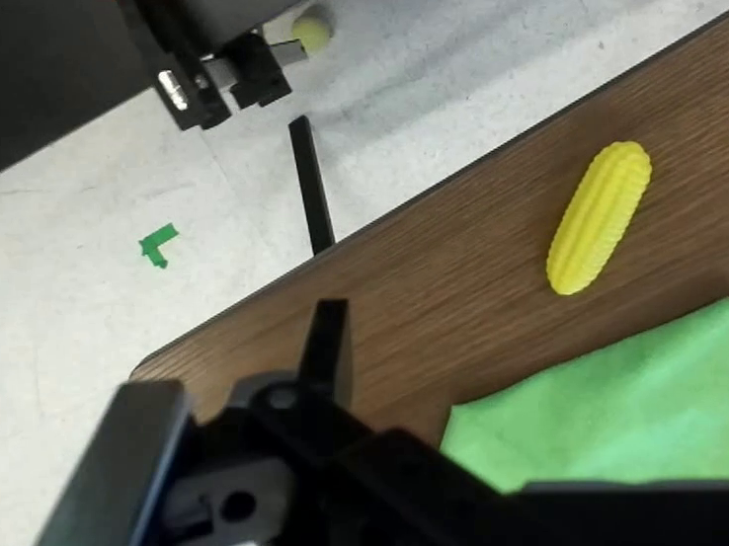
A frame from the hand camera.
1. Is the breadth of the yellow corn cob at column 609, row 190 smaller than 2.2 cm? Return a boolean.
false
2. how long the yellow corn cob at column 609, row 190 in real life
9.9 cm
